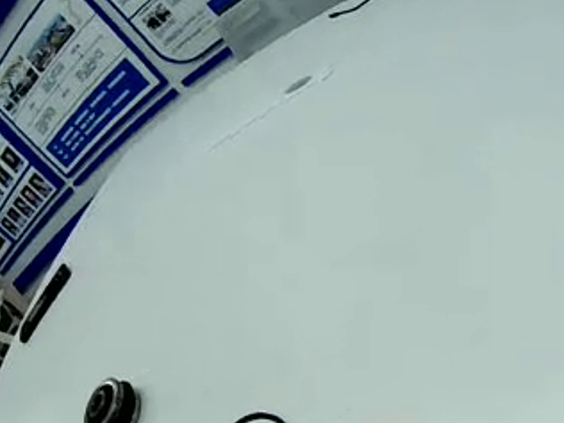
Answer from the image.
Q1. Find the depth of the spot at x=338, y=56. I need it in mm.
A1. 484 mm

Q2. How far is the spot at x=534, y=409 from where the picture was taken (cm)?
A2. 8.4 cm

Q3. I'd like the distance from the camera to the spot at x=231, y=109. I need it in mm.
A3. 610 mm

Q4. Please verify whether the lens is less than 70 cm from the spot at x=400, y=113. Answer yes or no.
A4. Yes

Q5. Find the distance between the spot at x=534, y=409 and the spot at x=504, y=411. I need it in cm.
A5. 1.0 cm

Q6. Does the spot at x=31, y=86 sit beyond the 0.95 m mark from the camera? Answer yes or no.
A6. Yes

